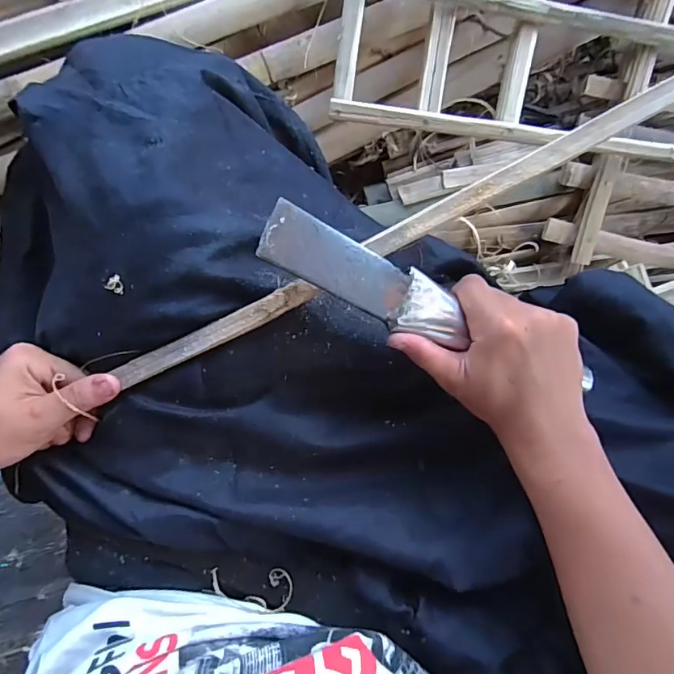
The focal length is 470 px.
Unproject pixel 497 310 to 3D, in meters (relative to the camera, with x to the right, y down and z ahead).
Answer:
(0.098, -0.016, 0.289)

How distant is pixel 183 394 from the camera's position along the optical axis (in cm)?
32.0

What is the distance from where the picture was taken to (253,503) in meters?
0.33

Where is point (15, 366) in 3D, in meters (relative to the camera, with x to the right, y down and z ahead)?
(-0.207, 0.019, 0.307)

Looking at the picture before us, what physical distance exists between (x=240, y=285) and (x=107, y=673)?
0.807 feet

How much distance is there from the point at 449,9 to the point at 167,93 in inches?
9.41

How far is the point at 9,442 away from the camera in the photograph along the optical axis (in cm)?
29.9

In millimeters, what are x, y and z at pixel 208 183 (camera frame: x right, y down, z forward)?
(-84, -101, 308)

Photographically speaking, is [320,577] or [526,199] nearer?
[320,577]

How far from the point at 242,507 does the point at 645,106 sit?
0.34 metres

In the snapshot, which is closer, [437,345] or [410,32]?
[437,345]

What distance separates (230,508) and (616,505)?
9.69 inches

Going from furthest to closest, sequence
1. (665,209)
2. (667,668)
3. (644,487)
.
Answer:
1. (665,209)
2. (644,487)
3. (667,668)

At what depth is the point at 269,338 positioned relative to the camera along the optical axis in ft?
1.03

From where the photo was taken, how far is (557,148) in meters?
0.27

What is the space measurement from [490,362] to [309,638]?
0.21 meters

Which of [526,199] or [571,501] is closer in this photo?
[571,501]

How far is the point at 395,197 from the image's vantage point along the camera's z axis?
1.513 ft

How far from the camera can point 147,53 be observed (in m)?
0.33

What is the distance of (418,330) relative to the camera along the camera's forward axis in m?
0.30

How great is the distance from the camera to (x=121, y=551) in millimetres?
354

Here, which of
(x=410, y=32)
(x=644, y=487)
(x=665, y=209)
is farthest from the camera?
(x=665, y=209)

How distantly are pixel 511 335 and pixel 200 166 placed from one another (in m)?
0.23
